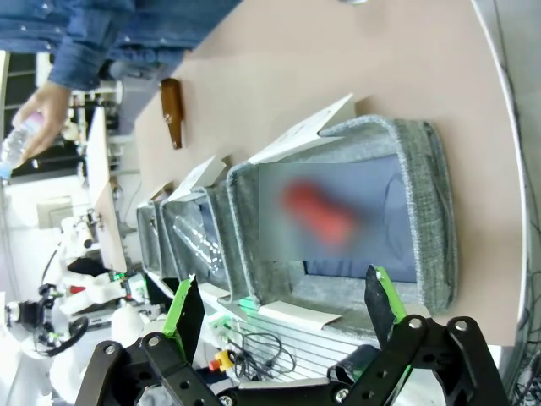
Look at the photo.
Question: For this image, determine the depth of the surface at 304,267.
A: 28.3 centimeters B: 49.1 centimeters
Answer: B

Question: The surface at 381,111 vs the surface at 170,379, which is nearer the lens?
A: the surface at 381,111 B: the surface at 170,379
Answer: B

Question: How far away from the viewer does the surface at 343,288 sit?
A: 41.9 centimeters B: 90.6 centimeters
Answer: A

